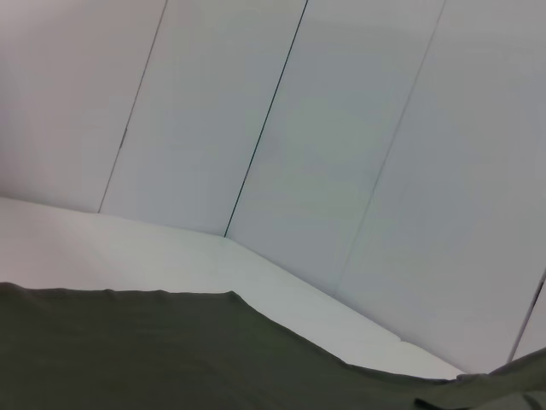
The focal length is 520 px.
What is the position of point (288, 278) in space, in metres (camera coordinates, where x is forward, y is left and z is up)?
(1.173, -0.049, -0.161)

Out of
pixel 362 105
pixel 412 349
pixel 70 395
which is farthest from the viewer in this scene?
pixel 362 105

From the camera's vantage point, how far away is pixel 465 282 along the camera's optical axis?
958mm

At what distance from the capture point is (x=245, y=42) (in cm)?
126.0

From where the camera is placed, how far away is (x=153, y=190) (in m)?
1.22

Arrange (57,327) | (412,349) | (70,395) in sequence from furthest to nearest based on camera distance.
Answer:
(412,349), (57,327), (70,395)

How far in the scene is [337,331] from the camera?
2.917 feet

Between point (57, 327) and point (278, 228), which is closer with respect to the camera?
point (57, 327)

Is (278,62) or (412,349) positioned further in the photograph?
(278,62)

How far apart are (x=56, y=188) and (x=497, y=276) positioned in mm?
860

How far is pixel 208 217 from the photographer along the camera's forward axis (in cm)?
135.9

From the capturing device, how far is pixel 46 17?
3.115 feet

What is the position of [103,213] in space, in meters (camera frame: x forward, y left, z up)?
(1.150, 0.360, -0.014)

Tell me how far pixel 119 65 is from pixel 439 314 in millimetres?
799

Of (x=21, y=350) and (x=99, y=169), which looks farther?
(x=99, y=169)

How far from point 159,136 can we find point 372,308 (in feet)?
1.98

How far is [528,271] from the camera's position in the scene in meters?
0.89

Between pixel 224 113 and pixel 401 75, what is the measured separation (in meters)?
0.43

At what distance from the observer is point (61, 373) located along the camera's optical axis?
17.76 inches

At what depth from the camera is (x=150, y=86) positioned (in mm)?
1131

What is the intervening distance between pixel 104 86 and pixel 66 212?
26.6cm

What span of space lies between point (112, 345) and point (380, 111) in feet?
2.67

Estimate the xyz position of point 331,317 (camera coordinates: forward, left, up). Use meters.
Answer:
(0.974, -0.120, -0.205)
